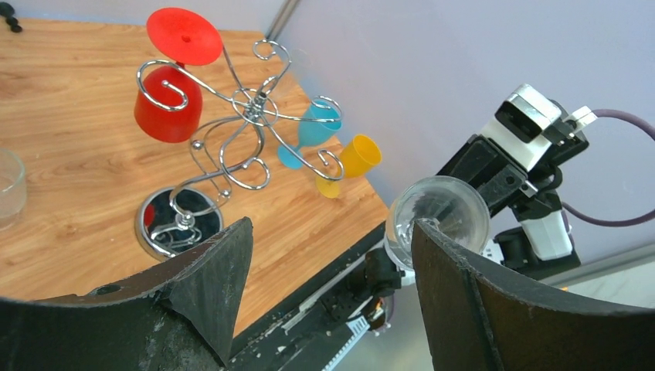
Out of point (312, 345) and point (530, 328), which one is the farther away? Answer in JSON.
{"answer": "point (312, 345)"}

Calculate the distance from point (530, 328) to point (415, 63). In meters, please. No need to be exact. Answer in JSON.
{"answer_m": 0.87}

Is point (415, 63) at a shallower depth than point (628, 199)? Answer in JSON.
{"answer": false}

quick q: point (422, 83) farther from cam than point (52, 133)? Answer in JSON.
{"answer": true}

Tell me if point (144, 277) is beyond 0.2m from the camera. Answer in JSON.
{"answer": false}

